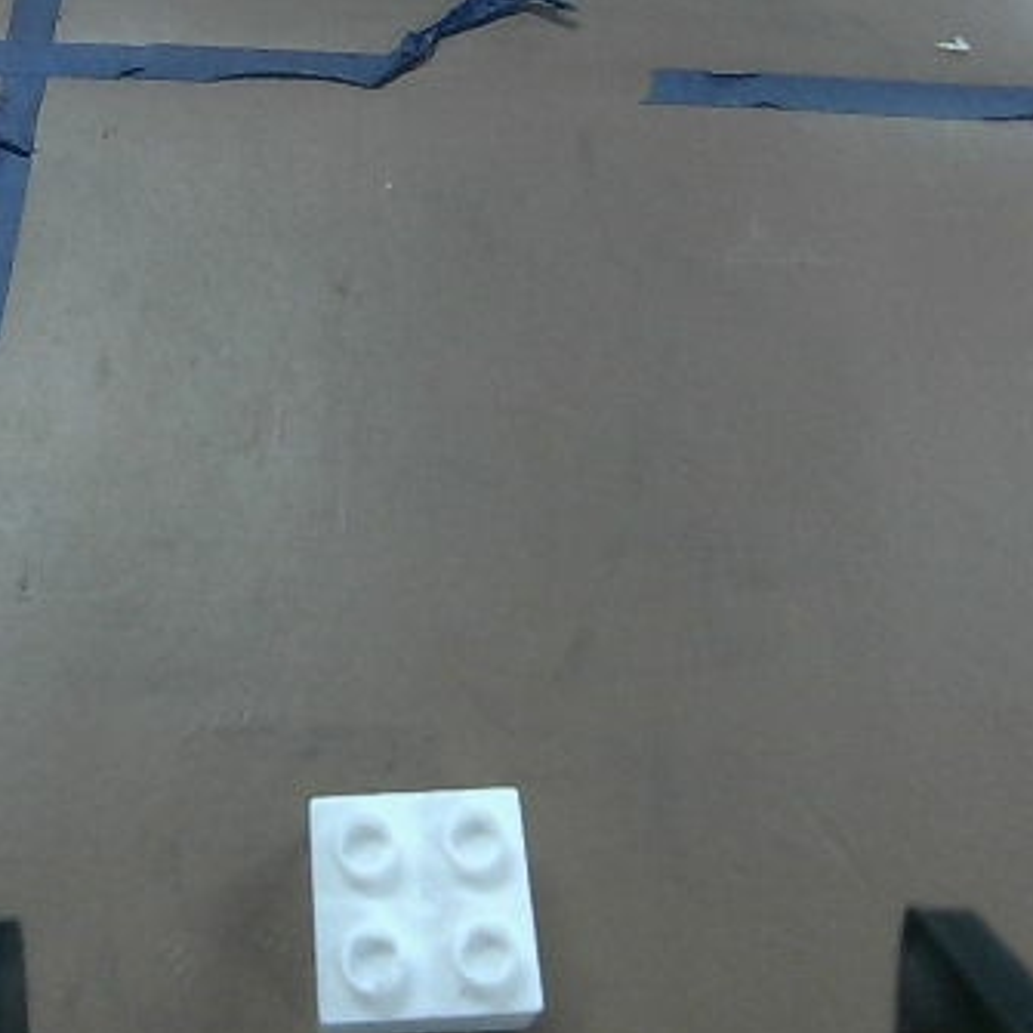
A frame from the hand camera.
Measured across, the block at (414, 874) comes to 1.2 inches.
